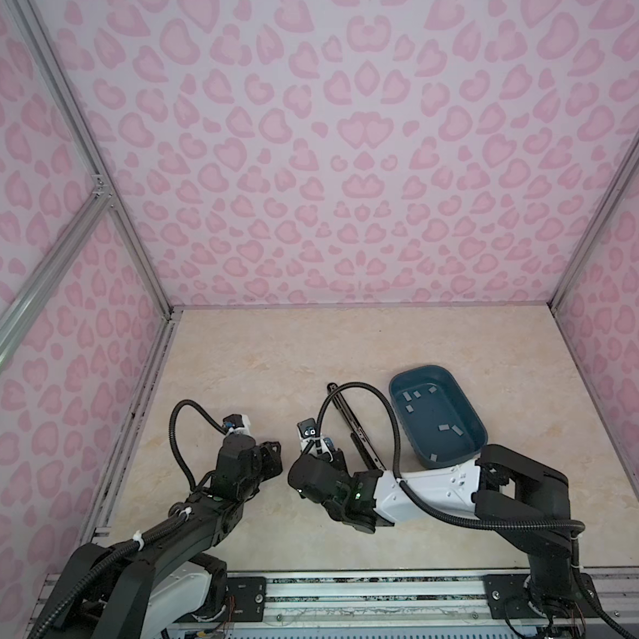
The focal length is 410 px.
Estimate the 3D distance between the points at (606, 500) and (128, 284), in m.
1.247
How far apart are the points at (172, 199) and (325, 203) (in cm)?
37.4
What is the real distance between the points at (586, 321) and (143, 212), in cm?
121.3
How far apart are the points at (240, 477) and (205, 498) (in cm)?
6.2
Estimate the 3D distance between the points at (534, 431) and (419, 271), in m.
0.521
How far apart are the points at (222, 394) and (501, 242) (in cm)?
84.5
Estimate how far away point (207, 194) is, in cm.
99.0
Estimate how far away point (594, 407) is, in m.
1.046
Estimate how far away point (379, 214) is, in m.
1.040
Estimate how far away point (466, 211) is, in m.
1.034
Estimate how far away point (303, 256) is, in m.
1.135
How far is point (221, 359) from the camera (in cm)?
112.2
